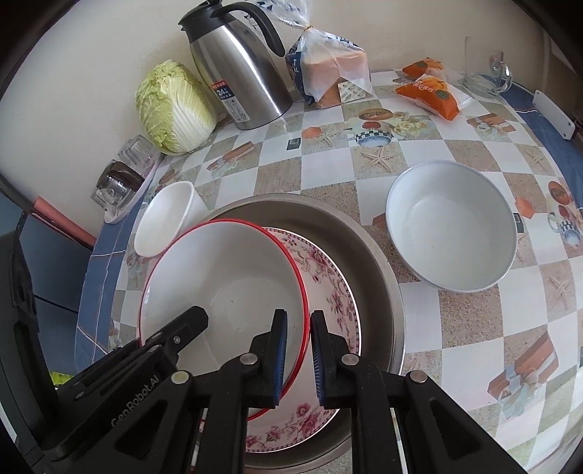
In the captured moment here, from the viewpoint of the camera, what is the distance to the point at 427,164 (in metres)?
0.157

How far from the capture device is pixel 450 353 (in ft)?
0.468

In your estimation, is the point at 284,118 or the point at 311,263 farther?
the point at 284,118

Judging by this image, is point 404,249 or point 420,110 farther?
point 420,110

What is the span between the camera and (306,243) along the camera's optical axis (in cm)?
16.5

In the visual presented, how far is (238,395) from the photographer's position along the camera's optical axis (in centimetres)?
6.0

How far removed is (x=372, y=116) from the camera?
0.276 m

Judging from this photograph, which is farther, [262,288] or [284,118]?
[284,118]

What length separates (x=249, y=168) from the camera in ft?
1.034

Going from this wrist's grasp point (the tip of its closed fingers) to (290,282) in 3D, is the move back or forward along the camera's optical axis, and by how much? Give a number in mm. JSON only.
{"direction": "forward", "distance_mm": 26}

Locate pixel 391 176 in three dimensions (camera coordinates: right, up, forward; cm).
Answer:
(11.0, 9.2, 22.7)

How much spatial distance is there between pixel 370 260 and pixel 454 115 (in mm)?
281

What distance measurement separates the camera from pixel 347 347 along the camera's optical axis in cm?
9.1

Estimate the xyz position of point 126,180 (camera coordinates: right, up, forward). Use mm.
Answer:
(-414, 187, 409)

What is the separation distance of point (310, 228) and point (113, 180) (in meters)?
0.544

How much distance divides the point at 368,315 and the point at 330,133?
266mm

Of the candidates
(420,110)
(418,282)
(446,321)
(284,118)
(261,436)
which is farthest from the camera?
(284,118)

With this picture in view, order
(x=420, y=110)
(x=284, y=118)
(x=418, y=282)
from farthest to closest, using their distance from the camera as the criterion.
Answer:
1. (x=284, y=118)
2. (x=420, y=110)
3. (x=418, y=282)

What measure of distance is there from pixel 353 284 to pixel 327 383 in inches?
3.30

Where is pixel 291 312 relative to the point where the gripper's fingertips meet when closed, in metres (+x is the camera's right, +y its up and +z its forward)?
(-0.004, -0.002, 0.022)

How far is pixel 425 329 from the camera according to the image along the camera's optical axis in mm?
160

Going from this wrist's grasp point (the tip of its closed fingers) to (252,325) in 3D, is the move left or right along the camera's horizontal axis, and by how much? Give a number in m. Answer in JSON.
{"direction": "left", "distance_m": 0.033}

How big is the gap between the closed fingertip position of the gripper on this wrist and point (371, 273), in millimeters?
57

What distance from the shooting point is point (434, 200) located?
17.0 cm

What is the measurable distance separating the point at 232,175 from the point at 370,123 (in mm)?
224

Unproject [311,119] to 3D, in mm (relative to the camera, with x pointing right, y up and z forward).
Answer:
(26, 226, 318)

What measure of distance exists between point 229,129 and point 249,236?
0.396m
